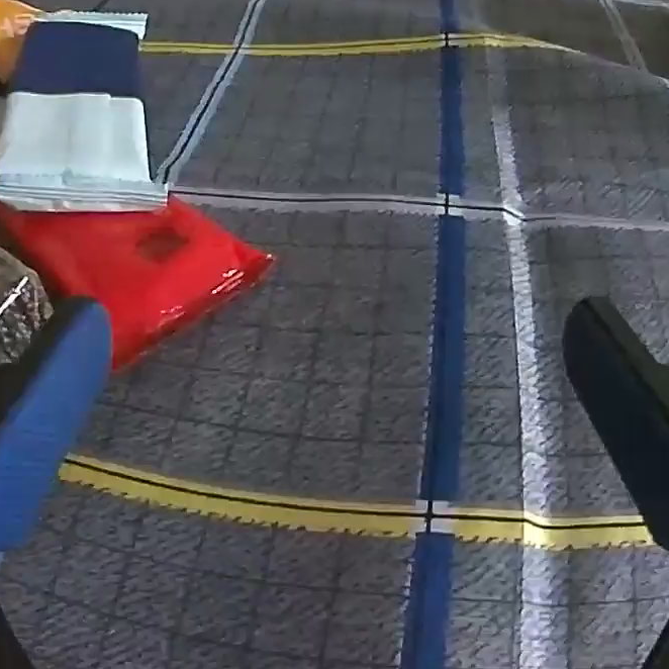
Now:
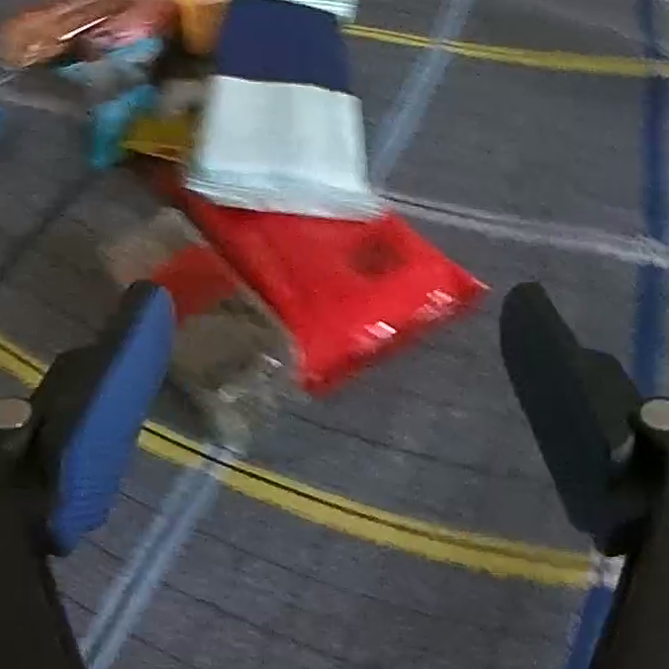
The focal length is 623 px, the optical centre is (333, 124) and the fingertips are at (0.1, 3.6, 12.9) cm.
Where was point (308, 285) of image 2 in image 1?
[102, 276]
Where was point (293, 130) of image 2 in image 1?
[78, 134]
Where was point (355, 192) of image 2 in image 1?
[140, 183]
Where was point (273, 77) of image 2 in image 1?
[64, 90]
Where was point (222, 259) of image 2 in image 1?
[27, 262]
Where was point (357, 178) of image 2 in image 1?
[141, 170]
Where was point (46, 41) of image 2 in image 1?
out of view
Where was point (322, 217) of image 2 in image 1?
[113, 211]
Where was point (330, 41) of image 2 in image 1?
[125, 56]
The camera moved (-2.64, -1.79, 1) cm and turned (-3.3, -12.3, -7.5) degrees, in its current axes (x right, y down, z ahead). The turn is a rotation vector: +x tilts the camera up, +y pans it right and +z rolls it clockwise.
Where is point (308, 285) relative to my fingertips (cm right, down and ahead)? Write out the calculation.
Match in image 1: (102, 276)
Lens distortion: too large to triangulate
Depth by eye ~ 16.9 cm
Right of the camera = (x - centre x) * depth / focal length = (308 - 333) * 16.9 / 623 = -0.7 cm
Down from the camera = (y - centre y) * depth / focal length = (285 - 124) * 16.9 / 623 = 4.4 cm
From the fingertips = (right, down, depth) - fingertips = (-0.7, 4.4, 16.9) - (0.1, 3.6, 12.9) = (-0.8, 0.8, 4.0) cm
If I closed now, would that point be between the fingertips? no
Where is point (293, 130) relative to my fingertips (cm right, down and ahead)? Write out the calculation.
Match in image 1: (78, 134)
Lens distortion: too large to triangulate
Depth by eye ~ 19.7 cm
Right of the camera = (x - centre x) * depth / focal length = (293 - 333) * 19.7 / 623 = -1.3 cm
Down from the camera = (y - centre y) * depth / focal length = (130 - 124) * 19.7 / 623 = 0.2 cm
From the fingertips = (right, down, depth) - fingertips = (-1.3, 0.2, 19.7) - (0.1, 3.6, 12.9) = (-1.4, -3.4, 6.8) cm
If I closed now, would that point be between the fingertips? no
